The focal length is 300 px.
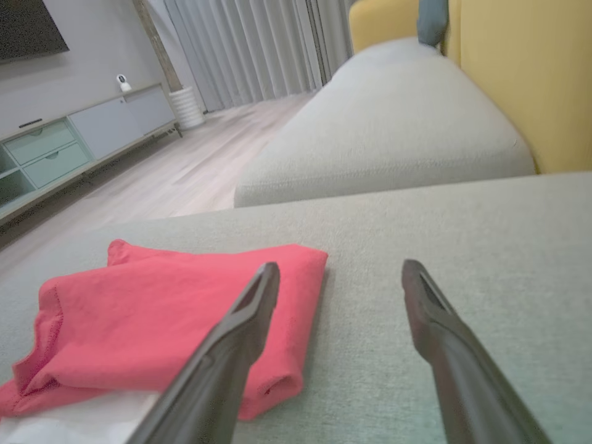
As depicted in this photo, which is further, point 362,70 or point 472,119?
point 362,70

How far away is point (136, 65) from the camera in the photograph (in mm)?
3081

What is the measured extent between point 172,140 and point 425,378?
3.322 metres

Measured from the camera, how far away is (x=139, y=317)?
0.663 feet

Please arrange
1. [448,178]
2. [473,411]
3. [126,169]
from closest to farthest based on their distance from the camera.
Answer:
[473,411] < [448,178] < [126,169]

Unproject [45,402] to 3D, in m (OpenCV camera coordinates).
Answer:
(-0.154, 0.111, 0.192)

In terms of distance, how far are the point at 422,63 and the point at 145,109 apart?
239.3 cm

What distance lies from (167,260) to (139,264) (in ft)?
0.068

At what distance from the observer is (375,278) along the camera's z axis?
21.6cm

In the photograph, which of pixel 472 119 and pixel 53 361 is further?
pixel 472 119

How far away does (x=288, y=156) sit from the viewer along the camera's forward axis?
61.5cm

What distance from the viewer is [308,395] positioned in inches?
6.21

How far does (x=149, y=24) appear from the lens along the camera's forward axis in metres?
3.096

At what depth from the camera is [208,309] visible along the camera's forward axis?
18.9cm

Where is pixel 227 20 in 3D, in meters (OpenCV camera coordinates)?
(-0.724, -2.157, 3.506)

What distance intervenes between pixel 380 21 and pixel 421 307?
2.794 metres

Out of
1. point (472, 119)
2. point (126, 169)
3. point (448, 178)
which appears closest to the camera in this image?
point (448, 178)

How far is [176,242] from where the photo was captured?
1.240 feet

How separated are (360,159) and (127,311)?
16.85 inches

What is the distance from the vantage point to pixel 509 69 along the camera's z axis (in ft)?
1.915

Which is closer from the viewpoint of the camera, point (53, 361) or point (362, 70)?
point (53, 361)

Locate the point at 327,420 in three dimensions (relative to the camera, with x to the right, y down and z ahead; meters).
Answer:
(0.015, 0.099, 0.144)

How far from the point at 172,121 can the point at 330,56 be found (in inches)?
69.64
